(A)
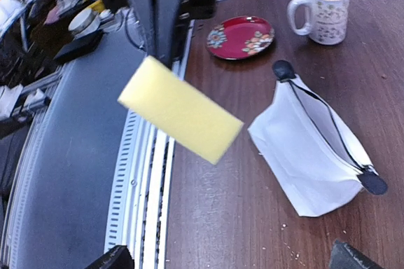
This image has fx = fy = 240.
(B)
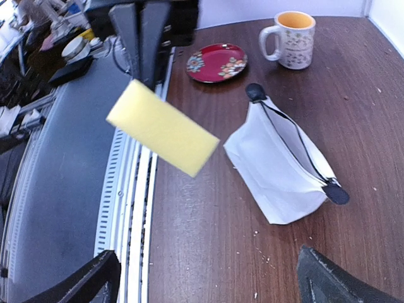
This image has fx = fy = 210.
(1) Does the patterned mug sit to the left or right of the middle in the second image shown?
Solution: right
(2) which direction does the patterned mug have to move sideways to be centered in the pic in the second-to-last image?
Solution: left
